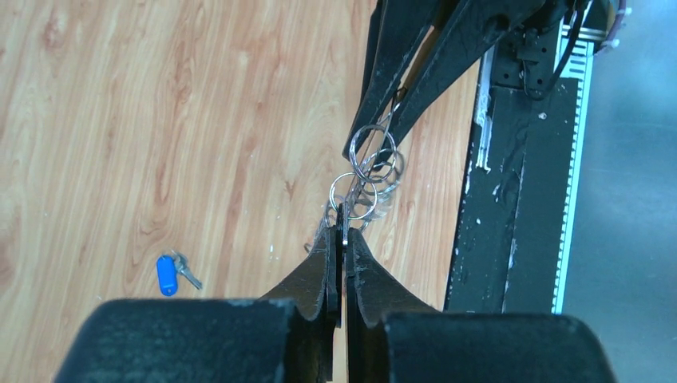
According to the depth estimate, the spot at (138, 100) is 17 inches from the camera.
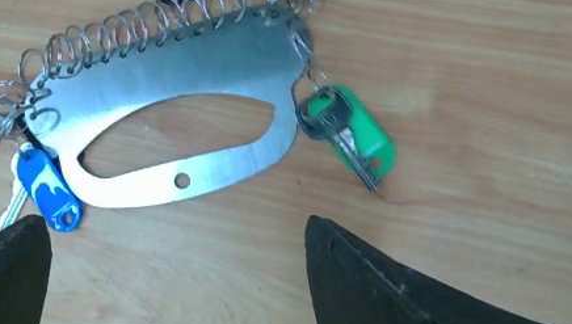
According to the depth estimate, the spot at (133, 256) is 11 inches from the camera.
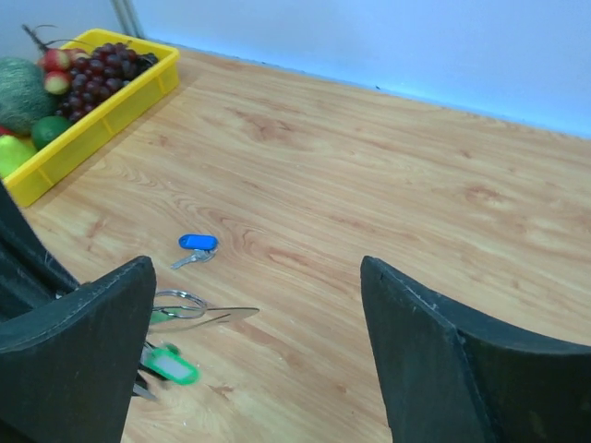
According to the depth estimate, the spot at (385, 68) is 25 inches from the camera.
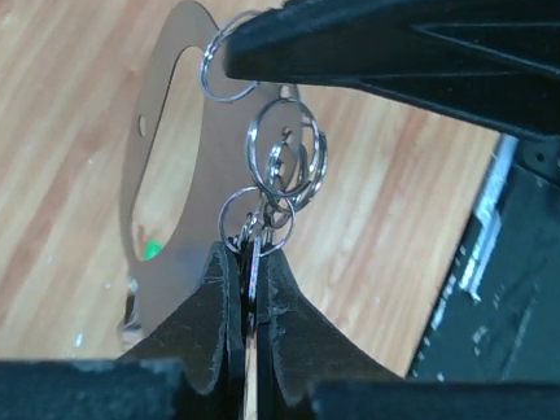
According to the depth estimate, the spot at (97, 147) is 14 inches from the camera.
